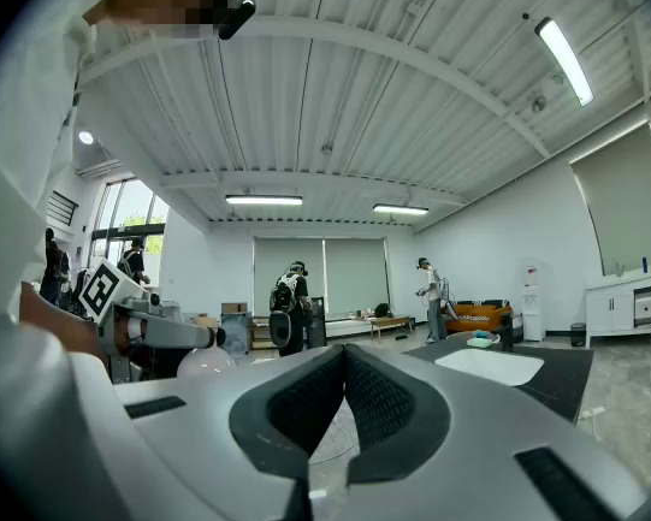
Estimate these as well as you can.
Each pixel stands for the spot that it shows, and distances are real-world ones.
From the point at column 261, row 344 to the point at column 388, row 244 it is 4.05m.
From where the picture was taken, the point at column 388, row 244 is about 4.90m away.
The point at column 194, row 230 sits 4.16m from the camera.
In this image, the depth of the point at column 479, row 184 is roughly 2.67m.
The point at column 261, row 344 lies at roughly 3.67m from the camera.
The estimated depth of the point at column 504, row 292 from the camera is 2.44m.
